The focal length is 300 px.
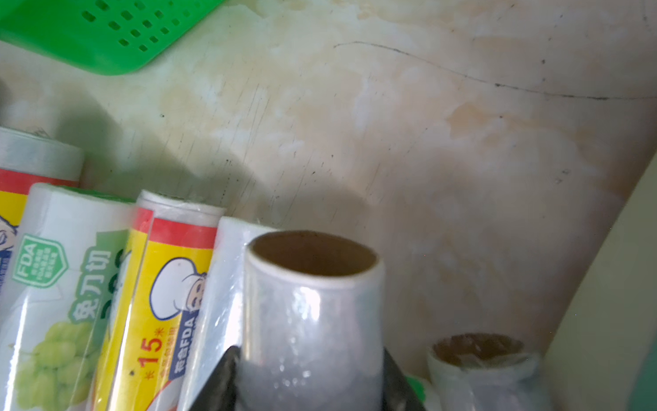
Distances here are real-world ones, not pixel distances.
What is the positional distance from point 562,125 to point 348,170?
0.341ft

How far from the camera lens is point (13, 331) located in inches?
4.40

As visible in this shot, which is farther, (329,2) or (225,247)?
(329,2)

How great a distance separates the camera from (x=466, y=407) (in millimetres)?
106

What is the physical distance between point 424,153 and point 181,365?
143 millimetres

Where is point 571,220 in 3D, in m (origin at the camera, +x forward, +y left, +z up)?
(0.149, -0.111, -0.006)

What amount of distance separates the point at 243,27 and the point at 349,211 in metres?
0.113

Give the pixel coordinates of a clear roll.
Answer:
(313, 303)

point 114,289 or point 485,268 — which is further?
point 485,268

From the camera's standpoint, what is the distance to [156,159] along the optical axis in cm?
15.7

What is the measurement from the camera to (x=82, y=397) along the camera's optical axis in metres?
0.123

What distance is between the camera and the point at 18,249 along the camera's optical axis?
11.4 cm

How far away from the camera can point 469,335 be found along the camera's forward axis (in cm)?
14.6

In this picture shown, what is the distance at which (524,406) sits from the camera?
0.339 ft

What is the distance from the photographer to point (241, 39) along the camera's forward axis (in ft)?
0.526

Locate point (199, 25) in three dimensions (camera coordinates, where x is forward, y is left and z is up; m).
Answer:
(0.162, 0.076, 0.098)

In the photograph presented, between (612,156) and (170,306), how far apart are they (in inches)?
8.22
